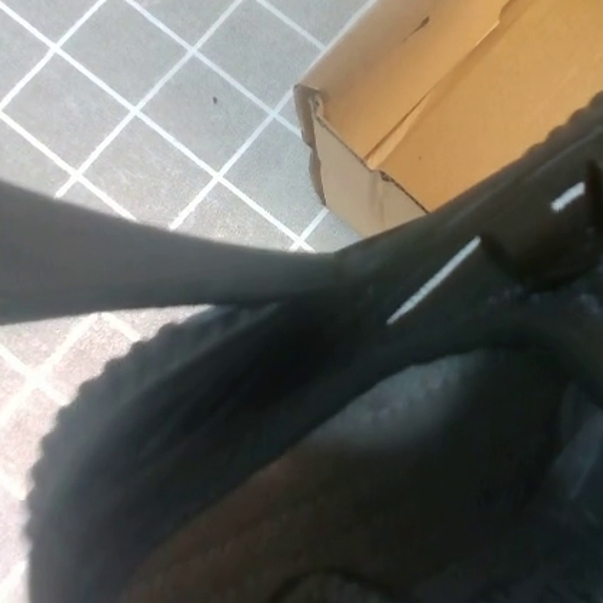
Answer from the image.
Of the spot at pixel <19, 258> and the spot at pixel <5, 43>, the spot at pixel <19, 258> is higher.
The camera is 38.4 centimeters above the work surface.
